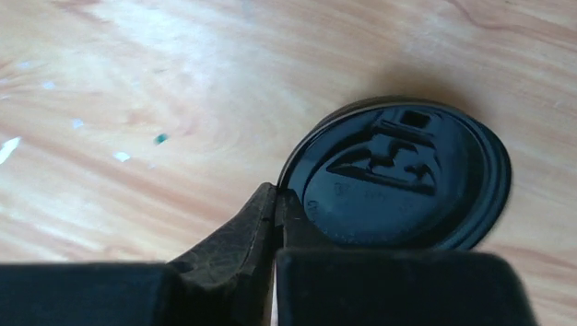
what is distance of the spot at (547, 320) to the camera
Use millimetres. Around 192 millimetres
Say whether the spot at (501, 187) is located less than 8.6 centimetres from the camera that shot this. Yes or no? No
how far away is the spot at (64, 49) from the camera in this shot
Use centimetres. Around 17.6 centimetres
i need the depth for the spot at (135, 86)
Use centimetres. Around 17.8 centimetres
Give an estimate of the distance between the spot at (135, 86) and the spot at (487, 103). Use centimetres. Around 15.0 centimetres
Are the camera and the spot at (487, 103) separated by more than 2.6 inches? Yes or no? Yes
